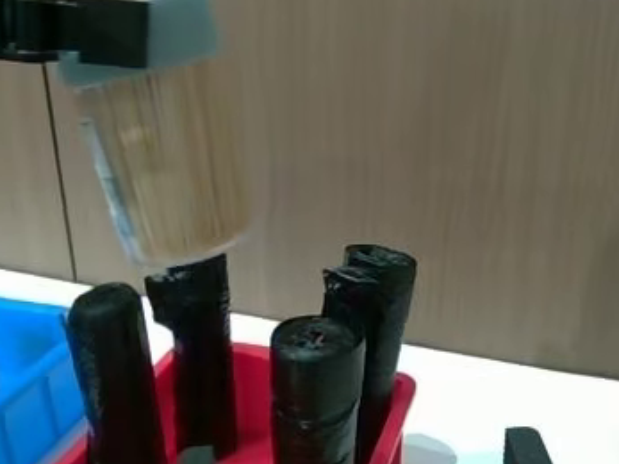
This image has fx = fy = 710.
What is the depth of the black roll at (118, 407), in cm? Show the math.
Physical span ≈ 3.6 cm
Edges: (86, 411), (155, 403)
Apparent span = √((155 - 86)² + (411 - 403)²) = 69 px
Distance = focal length · physical span / apparent span = 710 · 3.6 / 69 = 37.0 cm
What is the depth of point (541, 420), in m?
0.553
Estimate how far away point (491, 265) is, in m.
0.607
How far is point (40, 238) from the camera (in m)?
0.764
